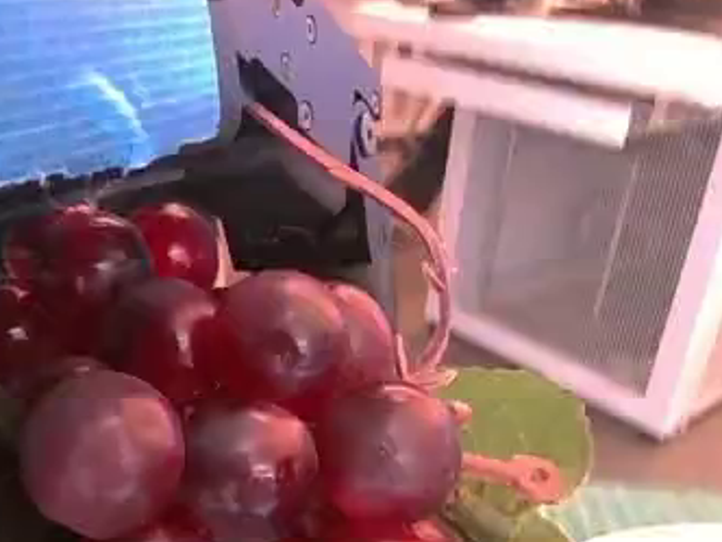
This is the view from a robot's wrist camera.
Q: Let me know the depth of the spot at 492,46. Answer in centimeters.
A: About 163.2 cm.
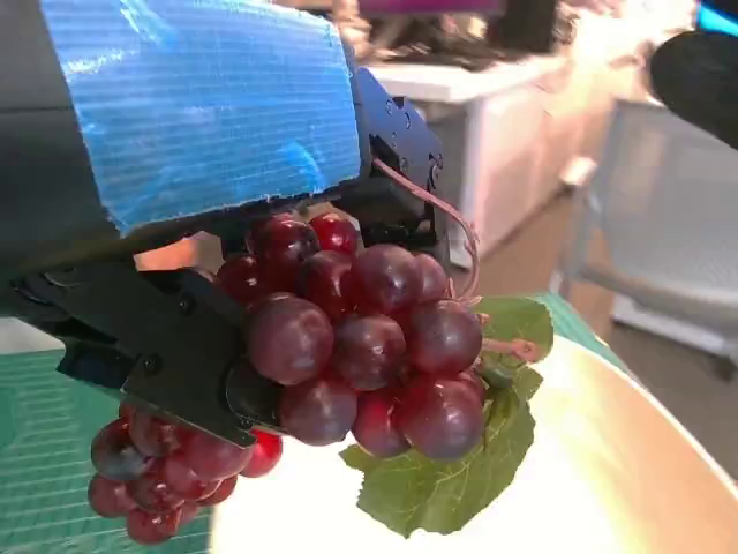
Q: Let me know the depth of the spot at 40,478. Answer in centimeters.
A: About 27.3 cm.
